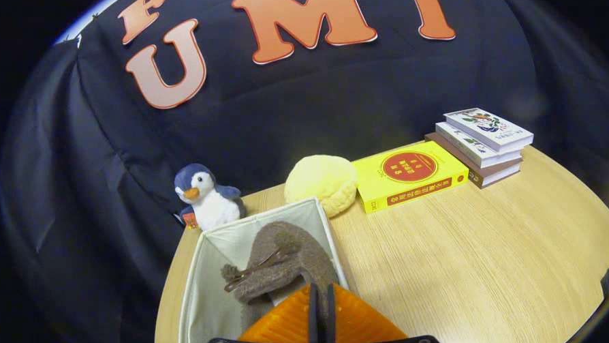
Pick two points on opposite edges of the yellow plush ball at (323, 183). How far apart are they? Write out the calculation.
Physical span: about 15.1 cm
Edge pixels: (289, 173), (356, 193)
Span in pixels = sqrt((356 - 289)^2 + (193 - 173)^2) = 70 px
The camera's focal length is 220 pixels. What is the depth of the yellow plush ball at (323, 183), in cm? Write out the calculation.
Depth = focal length * physical span / span in pixels = 220 * 15.1 / 70 = 47.5 cm
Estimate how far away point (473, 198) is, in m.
0.415
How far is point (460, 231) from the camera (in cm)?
35.9
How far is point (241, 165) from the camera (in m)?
0.724
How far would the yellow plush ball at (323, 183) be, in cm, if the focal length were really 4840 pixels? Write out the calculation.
Depth = focal length * physical span / span in pixels = 4840 * 15.1 / 70 = 1044.1 cm
